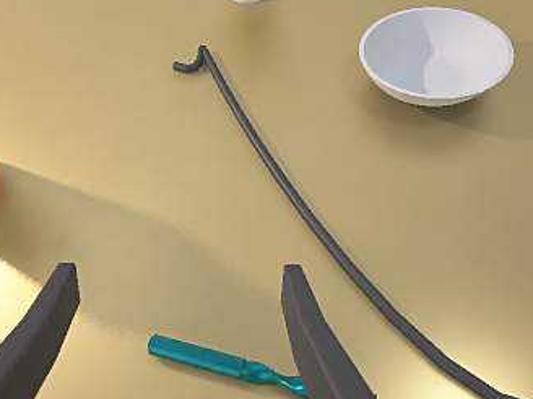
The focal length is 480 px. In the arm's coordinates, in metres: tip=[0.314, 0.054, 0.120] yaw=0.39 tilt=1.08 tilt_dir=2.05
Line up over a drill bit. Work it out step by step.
Drill bit: pixel (223, 364)
Where the gripper would land if lowered vertically: (223, 378)
Gap right in the picture ≈ 0.002 m
Gap up in the picture ≈ 0.004 m
Picture right, in the arm's axes = (cos(yaw), sin(yaw)) = (cos(0.39), sin(0.39)) = (0.925, 0.380)
Picture up, in the arm's axes = (-sin(yaw), cos(yaw)) = (-0.380, 0.925)
Move = gap right * picture right + gap up * picture up = 0.002 * (0.925, 0.380) + 0.004 * (-0.380, 0.925) = (0.000, 0.004) m
Goal = tip + move = (0.314, 0.054) + (0.000, 0.004) = (0.314, 0.058) m
Length of the move = sqrt(0.000^2 + 0.004^2) = 0.004 m
Lined up to begin with (within 0.02 m)? 0.004 < 0.02, so yes
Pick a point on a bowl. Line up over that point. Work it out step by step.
Bowl: pixel (436, 55)
Where the gripper would land if lowered vertically: (223, 378)
Gap right in the picture ≈ 0.162 m
Gap up in the picture ≈ 0.229 m
Picture right, in the arm's axes = (cos(yaw), sin(yaw)) = (cos(0.39), sin(0.39)) = (0.925, 0.380)
Picture up, in the arm's axes = (-sin(yaw), cos(yaw)) = (-0.380, 0.925)
Move = gap right * picture right + gap up * picture up = 0.162 * (0.925, 0.380) + 0.229 * (-0.380, 0.925) = (0.063, 0.273) m
Goal = tip + move = (0.314, 0.054) + (0.063, 0.273) = (0.377, 0.327) m
Length of the move = sqrt(0.063^2 + 0.273^2) = 0.280 m
Lined up to begin with (within 0.02 m)? 0.280 >= 0.02, so no
